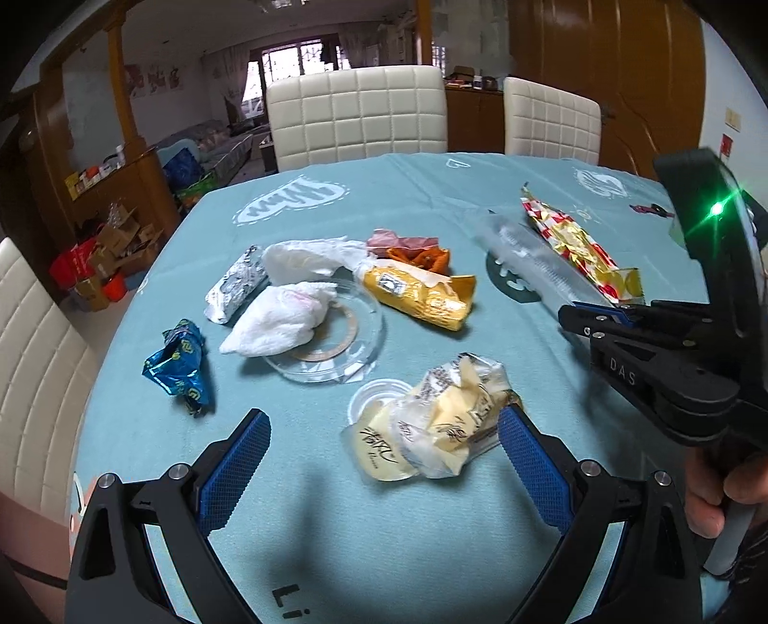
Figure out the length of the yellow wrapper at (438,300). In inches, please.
I make the yellow wrapper at (438,300) about 3.2 inches.

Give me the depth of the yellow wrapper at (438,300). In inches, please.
Depth: 7.8 inches.

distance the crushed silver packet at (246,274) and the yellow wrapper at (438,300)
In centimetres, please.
15.5 centimetres or so.

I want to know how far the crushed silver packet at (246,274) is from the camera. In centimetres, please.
Estimated at 22.3 centimetres.

